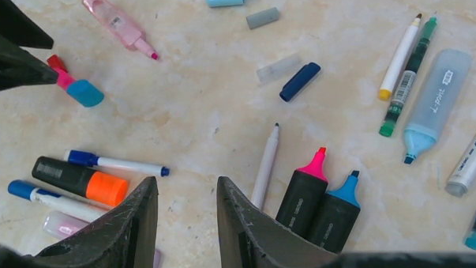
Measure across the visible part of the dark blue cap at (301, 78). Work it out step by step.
Real size ≈ 4.3 cm
Edge pixels: (282, 98), (316, 64)
Size in pixels = √((316 - 282)² + (98 - 64)²) = 48 px
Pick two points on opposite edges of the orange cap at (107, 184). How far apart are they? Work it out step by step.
Real size ≈ 2.6 cm
Edge pixels: (102, 202), (111, 175)
Size in pixels = √((111 - 102)² + (202 - 175)²) = 28 px
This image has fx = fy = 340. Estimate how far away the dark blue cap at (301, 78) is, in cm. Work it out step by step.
Depth = focal length · real size / size in pixels = 340 · 4.3 / 48 = 30.5 cm
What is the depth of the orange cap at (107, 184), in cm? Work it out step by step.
Depth = focal length · real size / size in pixels = 340 · 2.6 / 28 = 31.6 cm
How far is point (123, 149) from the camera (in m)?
0.338
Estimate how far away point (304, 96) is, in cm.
30.7
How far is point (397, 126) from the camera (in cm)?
27.8
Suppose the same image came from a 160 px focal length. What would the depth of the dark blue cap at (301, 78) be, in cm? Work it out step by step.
Depth = focal length · real size / size in pixels = 160 · 4.3 / 48 = 14.3 cm
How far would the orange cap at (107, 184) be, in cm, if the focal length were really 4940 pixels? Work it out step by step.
Depth = focal length · real size / size in pixels = 4940 · 2.6 / 28 = 458.7 cm
